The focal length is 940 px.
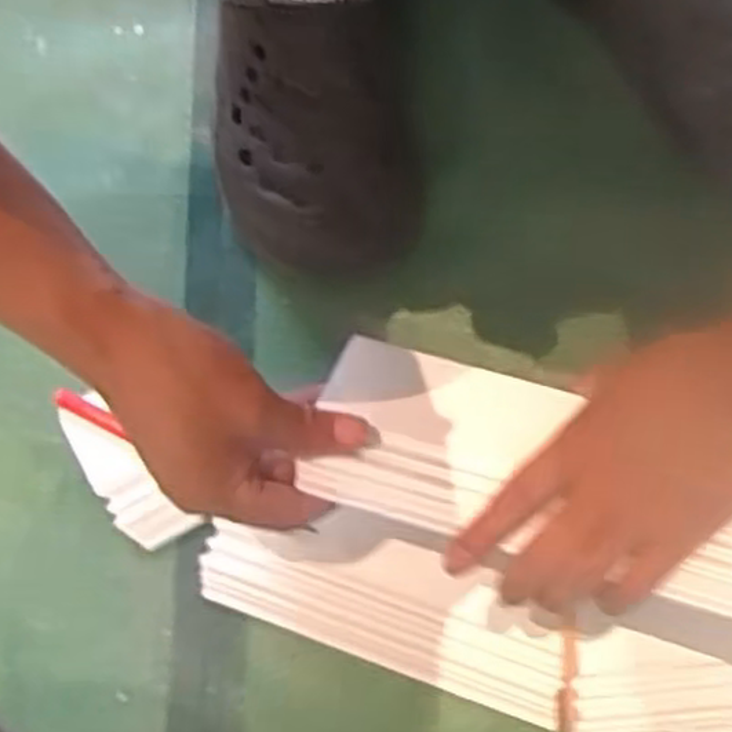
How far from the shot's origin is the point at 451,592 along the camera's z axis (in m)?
0.540

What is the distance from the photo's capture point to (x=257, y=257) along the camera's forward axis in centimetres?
60.9

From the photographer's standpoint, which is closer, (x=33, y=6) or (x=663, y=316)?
(x=663, y=316)

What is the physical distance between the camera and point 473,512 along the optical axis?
455mm

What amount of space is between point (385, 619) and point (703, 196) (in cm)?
30.5

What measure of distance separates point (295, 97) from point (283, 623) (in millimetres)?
309

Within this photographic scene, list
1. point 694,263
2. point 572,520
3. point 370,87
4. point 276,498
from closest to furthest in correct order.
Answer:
point 572,520, point 276,498, point 694,263, point 370,87

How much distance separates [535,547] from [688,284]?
200mm

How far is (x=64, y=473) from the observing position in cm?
60.7

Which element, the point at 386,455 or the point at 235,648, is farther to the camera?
the point at 235,648

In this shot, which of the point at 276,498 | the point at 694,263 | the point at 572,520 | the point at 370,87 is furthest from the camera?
the point at 370,87

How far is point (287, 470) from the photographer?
1.589 ft

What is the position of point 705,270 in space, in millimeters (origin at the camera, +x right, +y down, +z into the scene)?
(200, -57, 534)

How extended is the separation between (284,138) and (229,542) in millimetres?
242

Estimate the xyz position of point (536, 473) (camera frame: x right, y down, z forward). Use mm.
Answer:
(82, 51, 443)

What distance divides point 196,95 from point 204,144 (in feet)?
0.115

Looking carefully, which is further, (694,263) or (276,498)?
(694,263)

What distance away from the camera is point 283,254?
60.6 centimetres

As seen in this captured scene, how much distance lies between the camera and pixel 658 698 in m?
0.497

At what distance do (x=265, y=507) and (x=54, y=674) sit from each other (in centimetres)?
19.8

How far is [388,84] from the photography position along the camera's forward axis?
602mm

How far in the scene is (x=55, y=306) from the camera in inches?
17.01

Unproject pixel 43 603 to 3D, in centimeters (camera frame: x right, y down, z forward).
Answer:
(-18.1, 13.7, 58.4)
